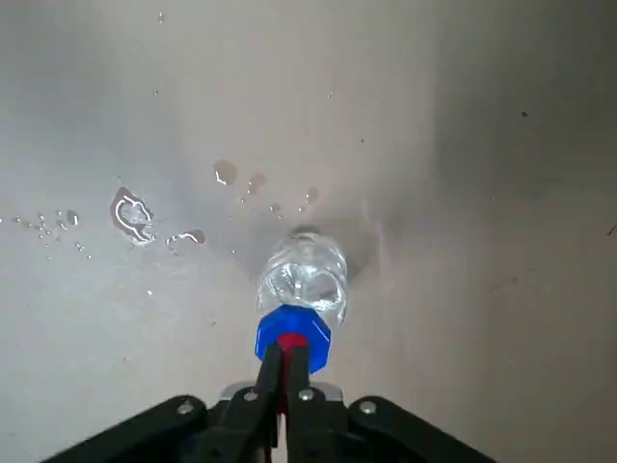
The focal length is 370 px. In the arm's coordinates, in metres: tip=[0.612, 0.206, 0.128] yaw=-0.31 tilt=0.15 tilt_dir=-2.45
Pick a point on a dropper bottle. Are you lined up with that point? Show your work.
Dropper bottle: pixel (300, 288)
Spot straight below the gripper: (302, 308)
Error right in the picture: about -0.002 m
Error up in the picture: about 0.010 m
Picture right, in the arm's axes = (cos(yaw), sin(yaw)) = (cos(-0.31), sin(-0.31)) = (0.952, -0.305)
Picture up, in the arm's axes = (-sin(yaw), cos(yaw)) = (0.305, 0.952)
Move = error right * picture right + error up * picture up = -0.002 * (0.952, -0.305) + 0.010 * (0.305, 0.952) = (0.001, 0.010) m
Target = tip + move = (0.612, 0.206) + (0.001, 0.010) = (0.613, 0.216) m
Length of the move = sqrt(0.001^2 + 0.010^2) = 0.010 m
Lined up (within 0.02 m)? 0.010 < 0.02, so yes
